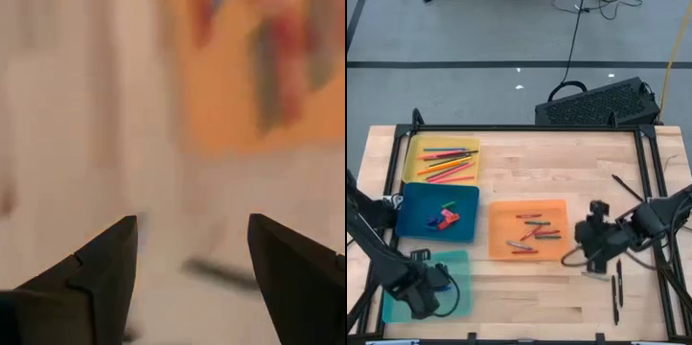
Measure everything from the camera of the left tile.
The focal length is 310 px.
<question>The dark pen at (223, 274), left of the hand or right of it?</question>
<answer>Right.</answer>
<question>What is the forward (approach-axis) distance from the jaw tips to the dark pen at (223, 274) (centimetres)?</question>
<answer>11.7 centimetres.</answer>
